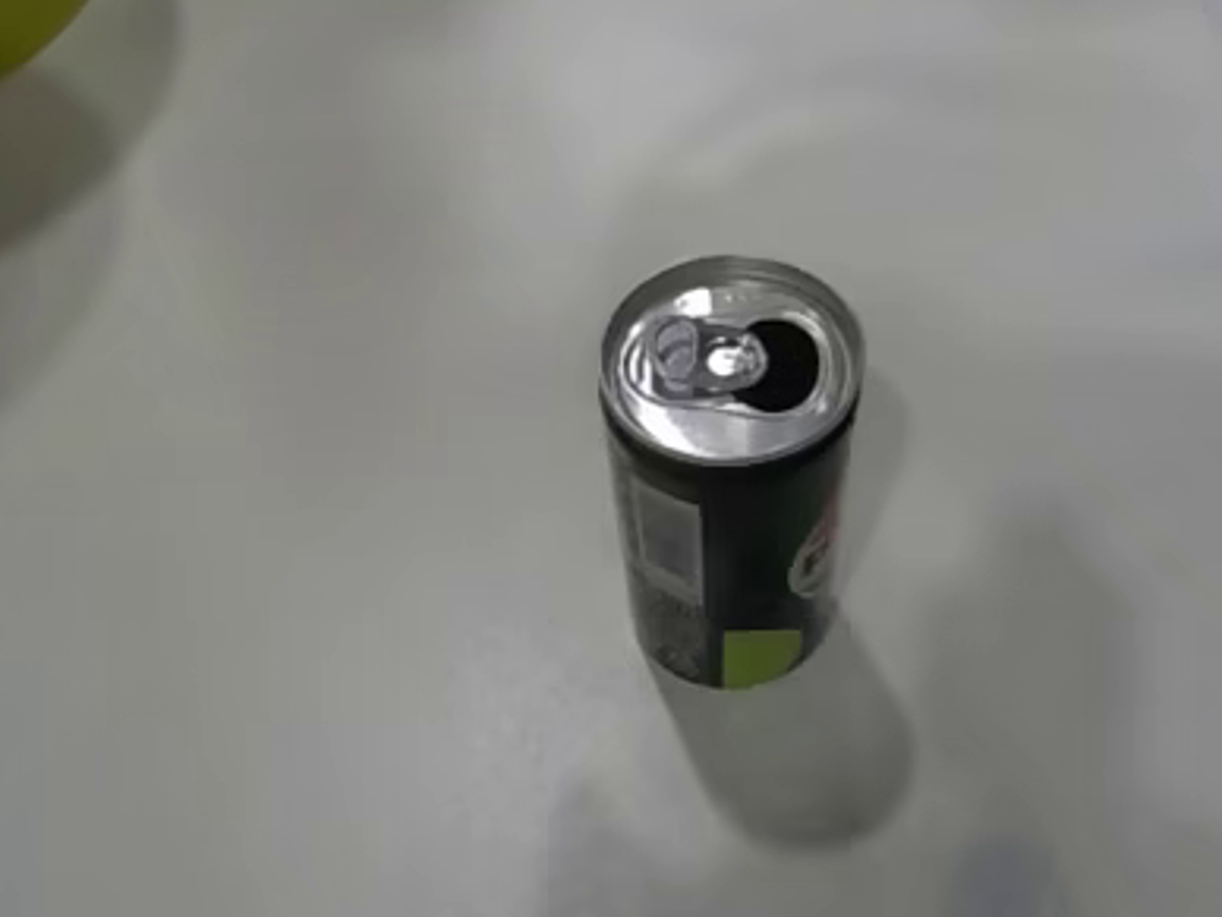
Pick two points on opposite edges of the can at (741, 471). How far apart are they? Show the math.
Physical span ≈ 4.6 cm
Opposite edges: (612, 471), (842, 471)
Span in pixels = 842 - 612 = 230 px
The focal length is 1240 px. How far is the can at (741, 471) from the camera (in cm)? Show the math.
Depth = focal length · physical span / span in pixels = 1240 · 4.6 / 230 = 24.8 cm
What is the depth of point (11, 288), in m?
0.42
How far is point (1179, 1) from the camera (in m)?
0.43
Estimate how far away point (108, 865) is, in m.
0.32
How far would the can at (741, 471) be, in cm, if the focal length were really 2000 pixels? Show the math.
Depth = focal length · physical span / span in pixels = 2000 · 4.6 / 230 = 40.0 cm
